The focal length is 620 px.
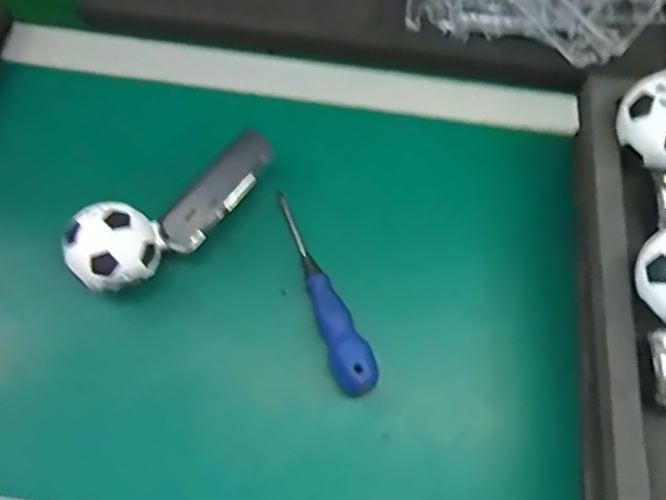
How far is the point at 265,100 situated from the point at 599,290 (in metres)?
0.310

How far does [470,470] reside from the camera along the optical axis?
44.7 cm

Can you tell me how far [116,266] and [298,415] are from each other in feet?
0.560

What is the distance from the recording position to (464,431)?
45.2 centimetres

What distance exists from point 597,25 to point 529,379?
335 mm

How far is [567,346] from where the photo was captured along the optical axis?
0.450m

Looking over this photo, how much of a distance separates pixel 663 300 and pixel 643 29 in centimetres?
31.0

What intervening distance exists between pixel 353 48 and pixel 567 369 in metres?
0.336

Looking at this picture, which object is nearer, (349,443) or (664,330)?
(664,330)

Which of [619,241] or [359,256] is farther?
[359,256]

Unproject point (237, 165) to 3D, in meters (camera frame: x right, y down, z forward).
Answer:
(-0.071, -0.063, 0.459)

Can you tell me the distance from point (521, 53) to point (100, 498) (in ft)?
1.671

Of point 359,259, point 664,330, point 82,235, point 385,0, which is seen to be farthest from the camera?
point 385,0

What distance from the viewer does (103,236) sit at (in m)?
0.420

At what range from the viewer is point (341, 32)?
0.568 meters

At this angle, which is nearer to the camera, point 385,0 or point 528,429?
point 528,429

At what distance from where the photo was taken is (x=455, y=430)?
45.3 cm

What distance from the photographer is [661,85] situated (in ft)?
1.301

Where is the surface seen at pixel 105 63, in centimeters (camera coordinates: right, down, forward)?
(-20.6, -16.9, 55.9)

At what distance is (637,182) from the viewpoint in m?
0.411

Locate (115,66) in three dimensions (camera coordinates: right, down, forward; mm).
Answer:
(-198, -167, 560)

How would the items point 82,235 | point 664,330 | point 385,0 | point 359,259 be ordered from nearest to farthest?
point 664,330
point 82,235
point 359,259
point 385,0

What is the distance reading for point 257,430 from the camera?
46.1cm
